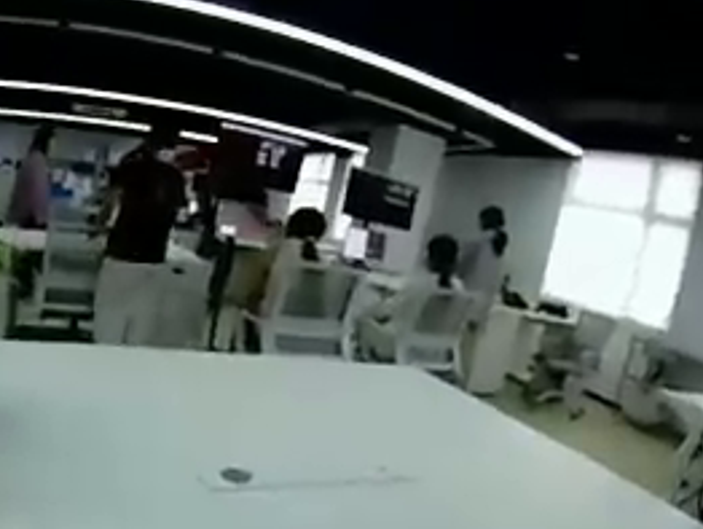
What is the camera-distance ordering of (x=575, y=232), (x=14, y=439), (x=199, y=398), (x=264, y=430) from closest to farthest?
(x=14, y=439)
(x=264, y=430)
(x=199, y=398)
(x=575, y=232)

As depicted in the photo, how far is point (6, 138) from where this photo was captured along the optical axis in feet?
17.925

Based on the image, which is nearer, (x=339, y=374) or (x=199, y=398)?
(x=199, y=398)

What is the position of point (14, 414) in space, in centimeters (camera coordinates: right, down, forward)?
(-47.7, 18.2, 68.0)

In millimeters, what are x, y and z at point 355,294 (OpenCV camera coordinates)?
(21, 157, 3050)

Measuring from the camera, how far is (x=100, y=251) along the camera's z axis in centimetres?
300.1

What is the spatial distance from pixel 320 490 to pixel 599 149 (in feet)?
19.864

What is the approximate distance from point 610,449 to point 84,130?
6163mm

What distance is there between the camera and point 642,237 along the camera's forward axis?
5.253 m

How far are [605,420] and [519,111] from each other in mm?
3076

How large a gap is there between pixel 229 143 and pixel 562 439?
311.9cm

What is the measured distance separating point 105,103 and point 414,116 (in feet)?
11.675

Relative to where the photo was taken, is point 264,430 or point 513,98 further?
point 513,98

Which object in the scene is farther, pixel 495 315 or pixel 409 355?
pixel 495 315

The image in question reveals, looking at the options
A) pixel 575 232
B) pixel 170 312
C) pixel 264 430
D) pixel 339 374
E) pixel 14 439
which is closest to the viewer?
pixel 14 439

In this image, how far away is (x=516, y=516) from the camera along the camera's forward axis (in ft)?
2.234

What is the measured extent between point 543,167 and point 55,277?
5.331 meters

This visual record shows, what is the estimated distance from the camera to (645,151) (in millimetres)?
5358

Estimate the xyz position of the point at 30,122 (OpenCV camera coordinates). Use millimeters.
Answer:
(-3586, -1826, 5638)

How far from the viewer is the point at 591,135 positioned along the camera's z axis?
5582mm

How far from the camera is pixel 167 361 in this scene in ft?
3.619

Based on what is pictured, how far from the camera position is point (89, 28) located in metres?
4.781

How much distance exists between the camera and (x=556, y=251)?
6.053 meters
